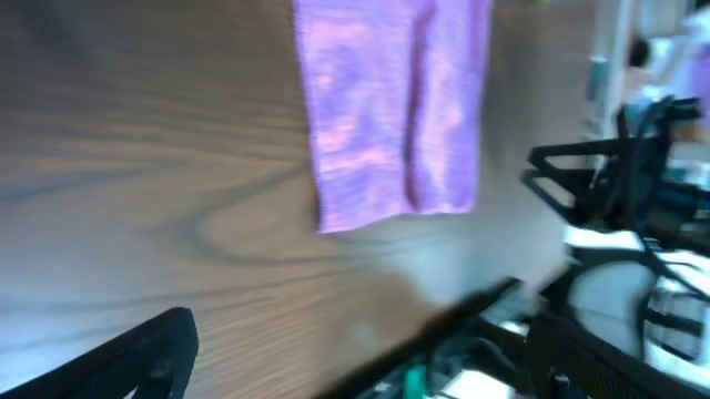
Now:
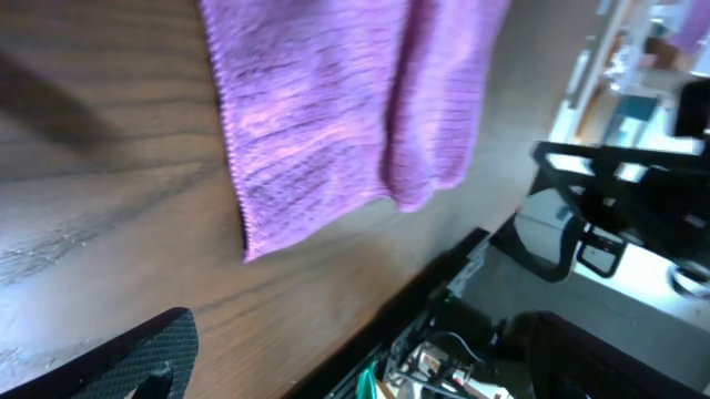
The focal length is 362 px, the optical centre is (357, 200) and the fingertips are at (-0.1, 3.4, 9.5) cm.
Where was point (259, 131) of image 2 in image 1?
[328, 148]
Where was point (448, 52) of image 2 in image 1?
[443, 116]
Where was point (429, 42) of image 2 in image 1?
[426, 106]
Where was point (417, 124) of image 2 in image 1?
[426, 158]
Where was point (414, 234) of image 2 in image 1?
[441, 260]
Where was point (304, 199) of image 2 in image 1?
[355, 196]
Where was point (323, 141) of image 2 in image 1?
[364, 162]
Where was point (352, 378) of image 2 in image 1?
[399, 376]
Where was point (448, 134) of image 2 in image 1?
[454, 172]
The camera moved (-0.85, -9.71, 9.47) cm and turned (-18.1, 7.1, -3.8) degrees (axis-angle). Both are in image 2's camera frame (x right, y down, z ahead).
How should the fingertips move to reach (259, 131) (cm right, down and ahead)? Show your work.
Match in image 1: (328, 148)
Lens distortion: small
Without the rotation = (328, 148) rotated by (18.1, -7.1, 3.8) degrees = (284, 15)
Parallax in y = 15 − 131 = -116 px
Pixels from centre = 15 − 200 = -185 px
Depth = (focal length × move down − pixels from centre × move ahead) ÷ parallax = (362 × (-9.71) − (-185) × 9.47) ÷ (-116) = (-3515.02 − (-1751.95)) ÷ (-116) = -1763.07 ÷ (-116) = 15.2 cm
Right of the camera = (x − centre x) × depth ÷ focal length = (259 − 357) × 15.2 ÷ 362 = -4.1 cm
Down from the camera = (y − centre y) × depth ÷ focal length = (131 − 200) × 15.2 ÷ 362 = -2.9 cm
Offset = (right, down, depth) − fingertips = (-4.1, -2.9, 15.2) − (-0.1, 3.4, 9.5) = (-4.0, -6.3, 5.7) cm
Is that point where the fingertips would close? no
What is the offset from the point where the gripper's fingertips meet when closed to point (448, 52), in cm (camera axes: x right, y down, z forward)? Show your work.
Match in image 1: (443, 116)
Lens distortion: small
Without the rotation = (443, 116) rotated by (18.1, -7.1, 3.8) degrees = (415, -10)
Parallax in y = -10 − 52 = -62 px
Pixels from centre = -10 − 200 = -210 px
Depth = (focal length × move down − pixels from centre × move ahead) ÷ parallax = (362 × (-9.71) − (-210) × 9.47) ÷ (-62) = (-3515.02 − (-1988.7)) ÷ (-62) = -1526.32 ÷ (-62) = 24.6 cm
Right of the camera = (x − centre x) × depth ÷ focal length = (448 − 357) × 24.6 ÷ 362 = 6.2 cm
Down from the camera = (y − centre y) × depth ÷ focal length = (52 − 200) × 24.6 ÷ 362 = -10.1 cm
Offset = (right, down, depth) − fingertips = (6.2, -10.1, 24.6) − (-0.1, 3.4, 9.5) = (6.3, -13.5, 15.1) cm
Is that point where the fingertips would close? no
